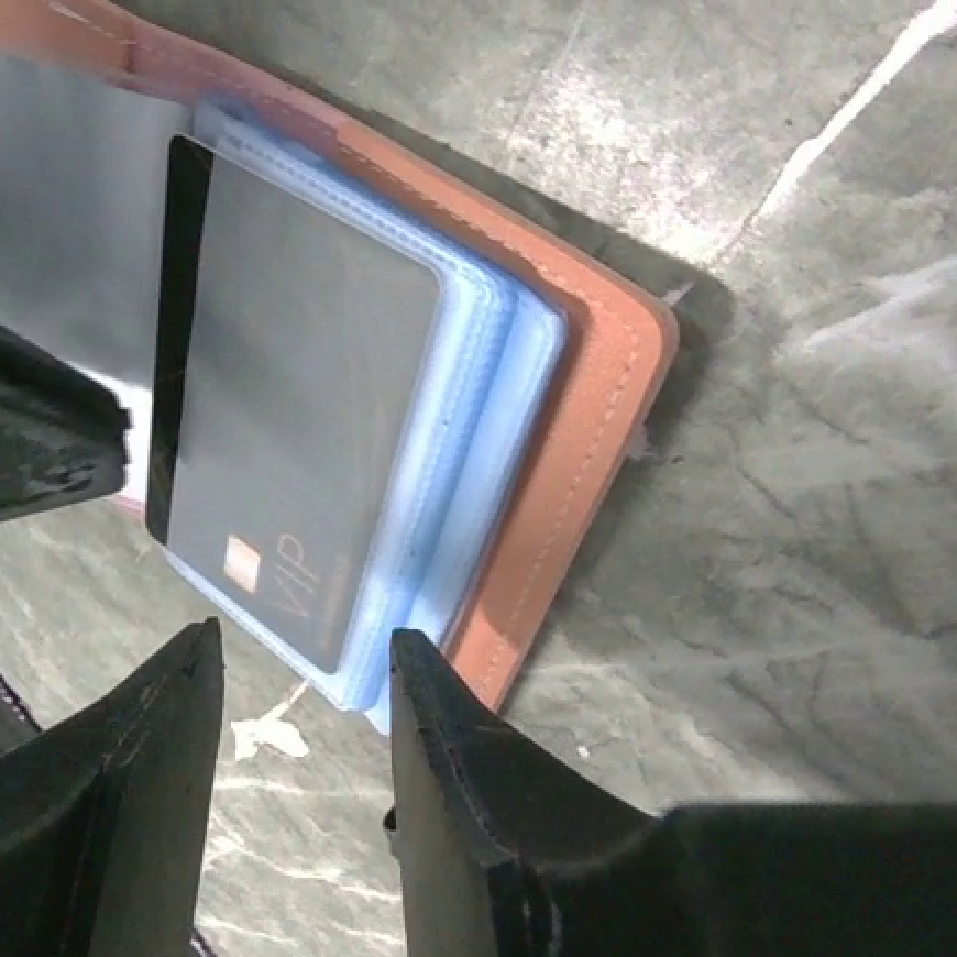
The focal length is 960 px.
**Question:** Which way, and how far, should the hand shift sideways to be centered on the dark grey card seen at (291, 353)?
**Answer:** 0.2 cm left

**Question:** How much further along its pointing direction must the tool tip go to reach the level of the dark grey card seen at (291, 353)?
**Answer:** ~3.7 cm

